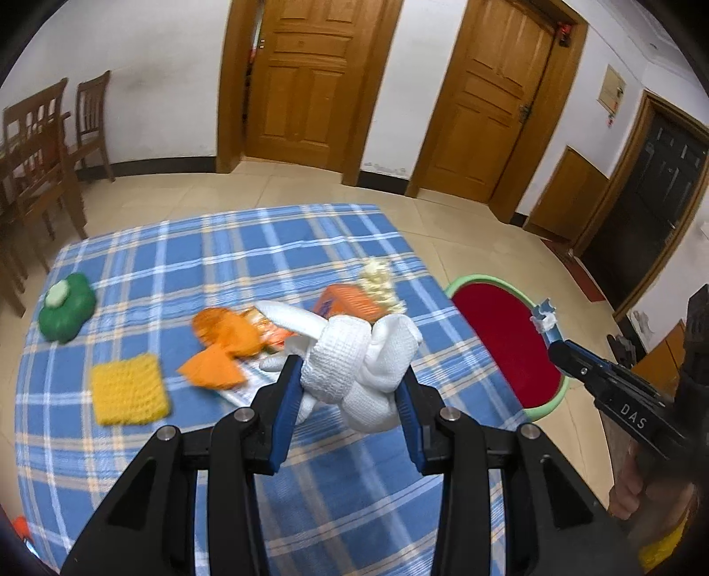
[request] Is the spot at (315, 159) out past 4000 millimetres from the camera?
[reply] no
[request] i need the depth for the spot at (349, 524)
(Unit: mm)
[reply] 146
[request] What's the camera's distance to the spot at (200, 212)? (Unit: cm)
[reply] 127.5
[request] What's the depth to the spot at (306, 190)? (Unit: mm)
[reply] 1615
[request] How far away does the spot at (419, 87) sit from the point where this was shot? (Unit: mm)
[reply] 1252
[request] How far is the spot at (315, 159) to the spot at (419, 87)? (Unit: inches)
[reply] 36.5
